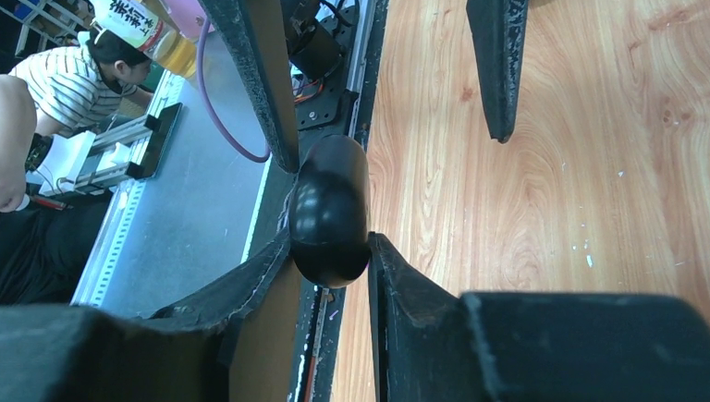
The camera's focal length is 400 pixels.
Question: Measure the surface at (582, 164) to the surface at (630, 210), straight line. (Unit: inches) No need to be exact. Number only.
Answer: 2

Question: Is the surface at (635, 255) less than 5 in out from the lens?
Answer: Nope

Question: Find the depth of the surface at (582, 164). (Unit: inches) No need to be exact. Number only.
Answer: 12

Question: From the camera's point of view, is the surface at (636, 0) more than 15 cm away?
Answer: Yep

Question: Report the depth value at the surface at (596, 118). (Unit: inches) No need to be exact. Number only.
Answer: 13

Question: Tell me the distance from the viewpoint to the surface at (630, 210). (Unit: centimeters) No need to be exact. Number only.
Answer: 28

